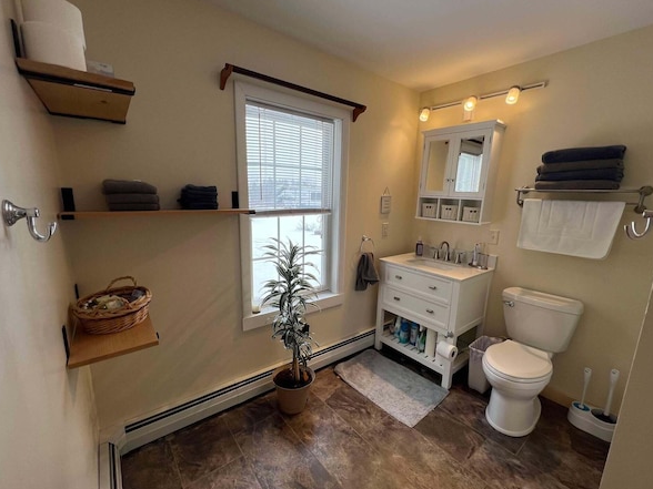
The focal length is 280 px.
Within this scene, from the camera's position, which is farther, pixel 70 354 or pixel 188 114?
pixel 188 114

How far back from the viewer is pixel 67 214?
117 cm

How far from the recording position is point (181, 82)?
1.50 metres

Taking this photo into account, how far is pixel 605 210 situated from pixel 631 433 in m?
1.42

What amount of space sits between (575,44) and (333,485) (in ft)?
9.72

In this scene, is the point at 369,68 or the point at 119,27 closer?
the point at 119,27

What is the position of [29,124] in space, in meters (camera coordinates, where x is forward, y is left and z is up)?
(0.93, 0.97, 0.39)

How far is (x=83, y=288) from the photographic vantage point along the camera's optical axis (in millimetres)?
1379

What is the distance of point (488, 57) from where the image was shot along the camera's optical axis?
200 centimetres

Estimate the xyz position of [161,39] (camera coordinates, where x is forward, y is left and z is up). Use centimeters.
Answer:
(142, 82, 102)

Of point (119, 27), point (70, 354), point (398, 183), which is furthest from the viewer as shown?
point (398, 183)

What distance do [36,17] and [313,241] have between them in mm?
1738

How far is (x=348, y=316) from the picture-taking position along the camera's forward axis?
251cm

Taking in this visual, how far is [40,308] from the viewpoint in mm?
817

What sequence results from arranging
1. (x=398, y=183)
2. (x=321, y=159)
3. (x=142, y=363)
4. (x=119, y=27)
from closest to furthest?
1. (x=119, y=27)
2. (x=142, y=363)
3. (x=321, y=159)
4. (x=398, y=183)

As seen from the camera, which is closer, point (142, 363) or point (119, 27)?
point (119, 27)

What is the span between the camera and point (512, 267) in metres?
2.21

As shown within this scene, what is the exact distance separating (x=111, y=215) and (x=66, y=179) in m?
0.29

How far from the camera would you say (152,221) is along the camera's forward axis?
1.50 m

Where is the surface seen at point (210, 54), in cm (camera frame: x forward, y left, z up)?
(156, 63, 103)

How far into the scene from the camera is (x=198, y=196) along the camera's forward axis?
4.96ft

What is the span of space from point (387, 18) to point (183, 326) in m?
2.14

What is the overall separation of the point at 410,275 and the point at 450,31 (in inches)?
65.4
